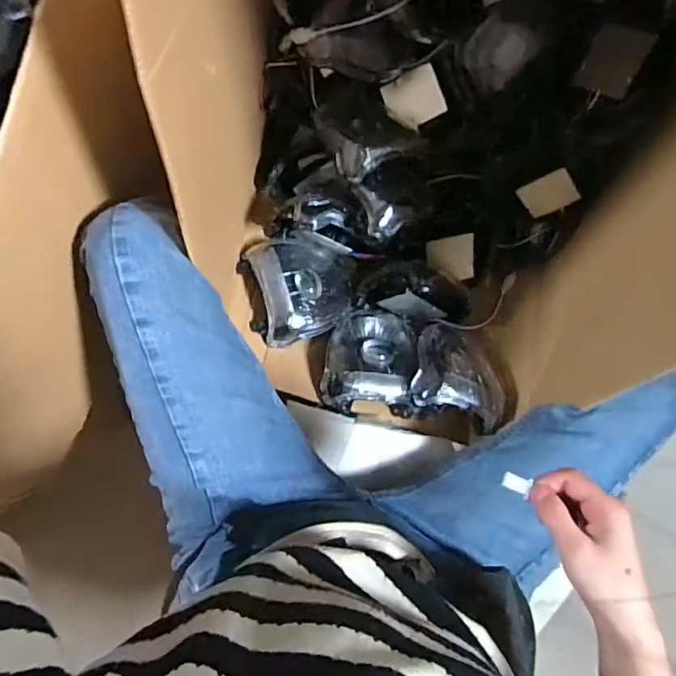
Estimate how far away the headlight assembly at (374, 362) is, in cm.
68.6
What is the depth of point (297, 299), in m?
0.660
